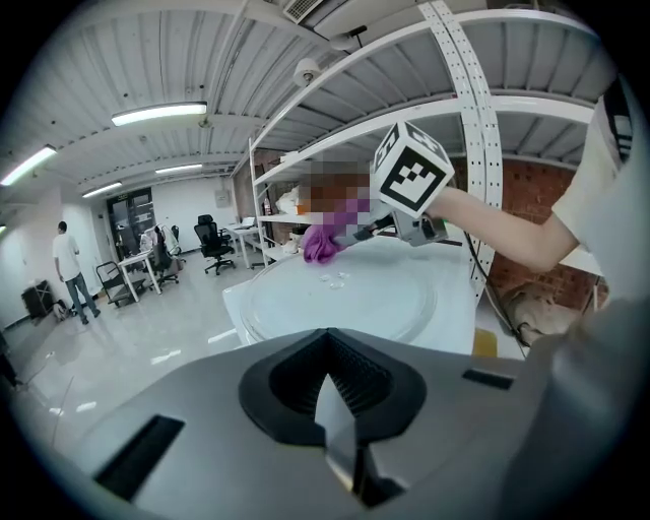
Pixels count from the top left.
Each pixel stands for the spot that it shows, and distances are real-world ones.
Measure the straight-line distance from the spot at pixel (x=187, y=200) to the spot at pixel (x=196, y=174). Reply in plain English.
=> As the crow flies, the spot at pixel (x=187, y=200) to the spot at pixel (x=196, y=174) is 0.95m.
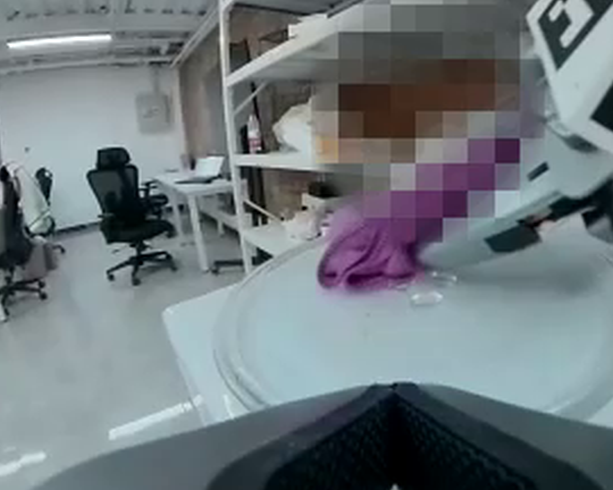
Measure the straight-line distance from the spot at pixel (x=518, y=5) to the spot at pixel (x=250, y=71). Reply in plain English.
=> As the crow flies, the spot at pixel (x=518, y=5) to the spot at pixel (x=250, y=71) is 1.15m.
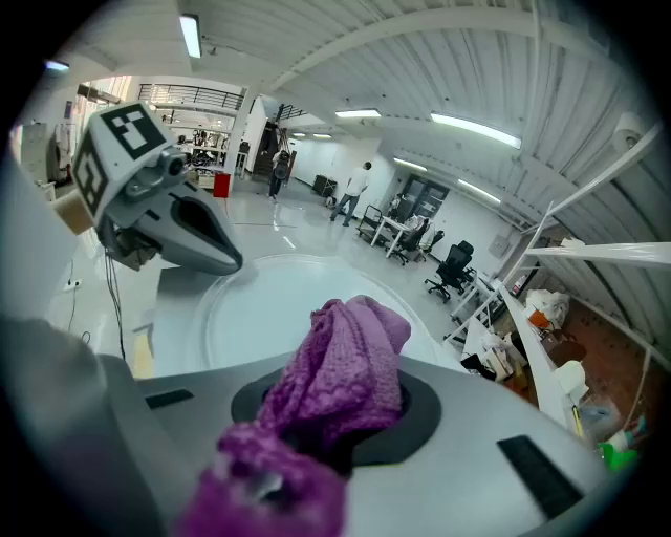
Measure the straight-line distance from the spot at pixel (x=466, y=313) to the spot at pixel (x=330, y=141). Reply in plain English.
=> As the crow flies, the spot at pixel (x=466, y=313) to the spot at pixel (x=330, y=141) is 6.90m.
